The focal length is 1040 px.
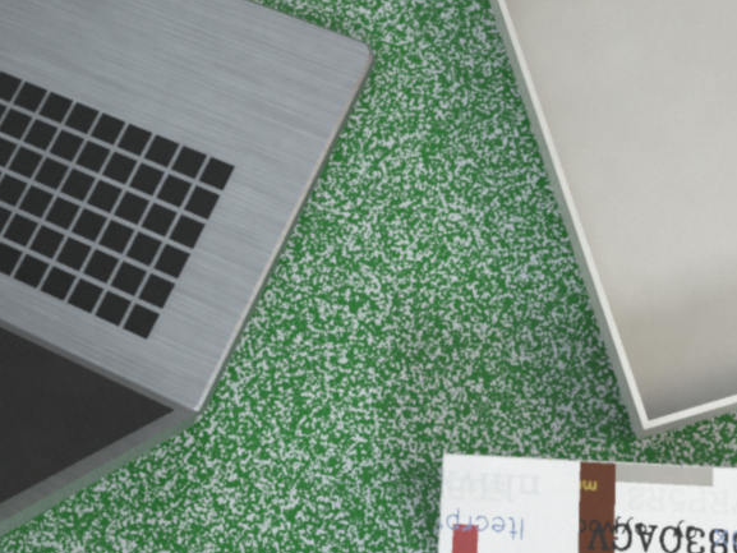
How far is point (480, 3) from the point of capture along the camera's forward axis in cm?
61.8

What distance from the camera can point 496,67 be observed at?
606 mm

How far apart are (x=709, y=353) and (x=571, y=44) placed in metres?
0.195

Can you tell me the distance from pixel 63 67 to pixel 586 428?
15.01 inches

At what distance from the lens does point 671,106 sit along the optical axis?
0.577 metres

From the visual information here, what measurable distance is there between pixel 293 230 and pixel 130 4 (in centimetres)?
18.1

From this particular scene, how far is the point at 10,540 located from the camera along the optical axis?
591mm

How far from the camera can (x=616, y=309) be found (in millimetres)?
555

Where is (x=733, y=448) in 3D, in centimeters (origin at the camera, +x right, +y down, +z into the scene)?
(18.9, 8.9, 52.9)

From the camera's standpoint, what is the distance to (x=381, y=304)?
1.916 ft

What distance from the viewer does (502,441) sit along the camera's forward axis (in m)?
0.553

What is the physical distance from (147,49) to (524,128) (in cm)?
23.5

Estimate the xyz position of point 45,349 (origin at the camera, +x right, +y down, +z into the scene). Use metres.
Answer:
(-0.180, 0.041, 0.592)

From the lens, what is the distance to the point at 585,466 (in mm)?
474

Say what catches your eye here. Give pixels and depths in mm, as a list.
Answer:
- laptop (59, 219): 620 mm
